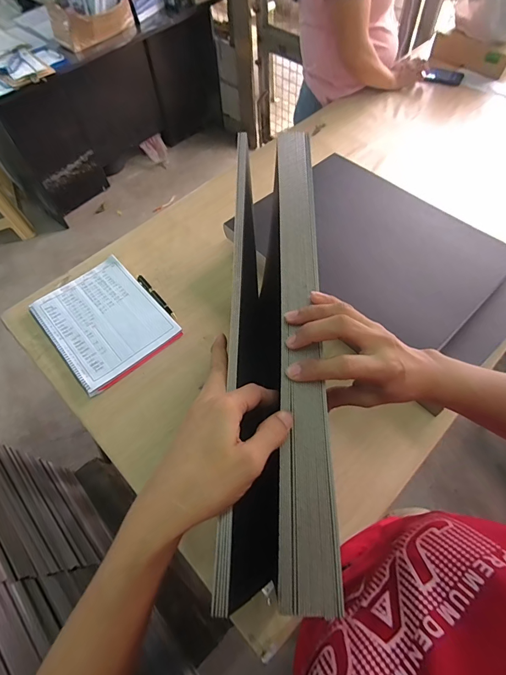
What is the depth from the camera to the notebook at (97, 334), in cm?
77.8
